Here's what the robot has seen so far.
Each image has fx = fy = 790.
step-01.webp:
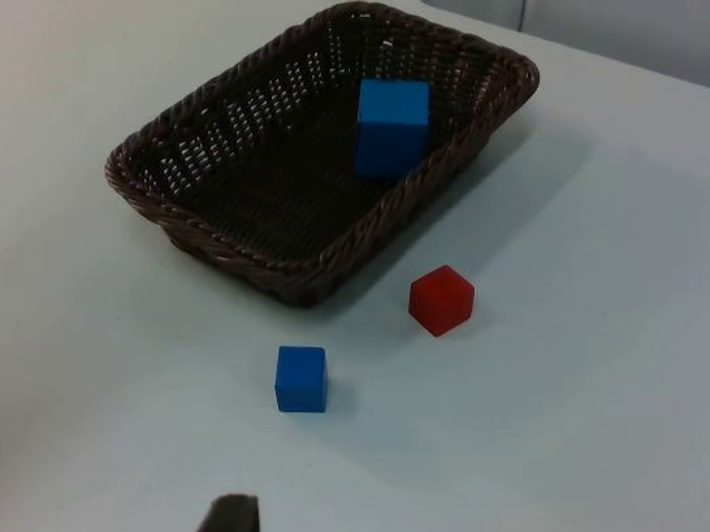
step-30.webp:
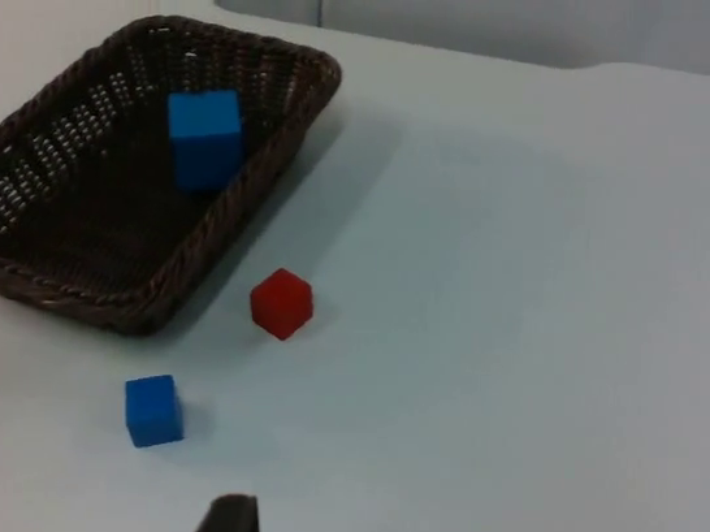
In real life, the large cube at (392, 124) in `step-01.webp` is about 71 millimeters long.
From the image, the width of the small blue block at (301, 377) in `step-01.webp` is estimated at 30 millimeters.
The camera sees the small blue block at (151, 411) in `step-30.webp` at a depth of 445 millimeters.
